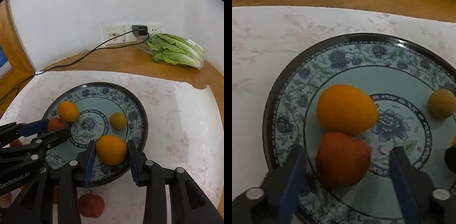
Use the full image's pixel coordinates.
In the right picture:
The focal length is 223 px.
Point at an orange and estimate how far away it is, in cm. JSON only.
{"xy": [345, 108], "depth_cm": 12.9}
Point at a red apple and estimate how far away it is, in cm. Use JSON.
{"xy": [342, 163], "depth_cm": 11.3}
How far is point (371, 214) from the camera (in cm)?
12.0
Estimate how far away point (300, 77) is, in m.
0.161
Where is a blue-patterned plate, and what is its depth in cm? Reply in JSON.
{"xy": [319, 67], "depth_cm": 17.2}
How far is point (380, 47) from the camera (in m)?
0.195
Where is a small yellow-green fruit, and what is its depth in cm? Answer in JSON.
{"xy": [441, 103], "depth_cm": 16.1}
